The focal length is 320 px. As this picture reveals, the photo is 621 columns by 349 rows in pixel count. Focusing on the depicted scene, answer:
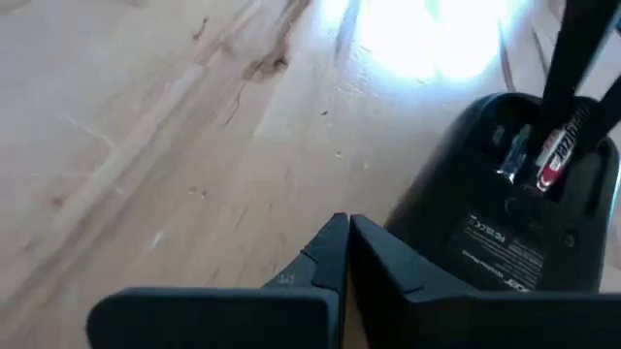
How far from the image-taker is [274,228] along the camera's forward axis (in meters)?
0.110

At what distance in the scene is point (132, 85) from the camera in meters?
0.135

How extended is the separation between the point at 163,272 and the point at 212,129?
0.060m

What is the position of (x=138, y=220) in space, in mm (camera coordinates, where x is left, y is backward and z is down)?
(56, -99, 14)

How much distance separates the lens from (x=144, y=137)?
120mm

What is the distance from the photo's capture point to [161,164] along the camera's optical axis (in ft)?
0.376

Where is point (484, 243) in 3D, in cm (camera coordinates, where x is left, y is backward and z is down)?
(-5.4, -9.9, 2.1)

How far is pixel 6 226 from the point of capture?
0.089 metres

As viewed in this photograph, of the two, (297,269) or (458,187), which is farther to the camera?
(458,187)

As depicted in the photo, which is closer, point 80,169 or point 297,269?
point 297,269

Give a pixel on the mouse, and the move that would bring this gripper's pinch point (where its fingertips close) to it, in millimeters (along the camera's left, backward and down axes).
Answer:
[505,209], offset (-55, 4, -8)

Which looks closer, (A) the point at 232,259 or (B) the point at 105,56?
(A) the point at 232,259

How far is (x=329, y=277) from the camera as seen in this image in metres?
0.064

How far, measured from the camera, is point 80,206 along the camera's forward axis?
96 mm

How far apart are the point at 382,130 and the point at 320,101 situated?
0.105 ft

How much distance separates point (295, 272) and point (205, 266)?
44mm

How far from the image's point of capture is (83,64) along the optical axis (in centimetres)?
13.7

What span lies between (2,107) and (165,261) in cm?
8.3
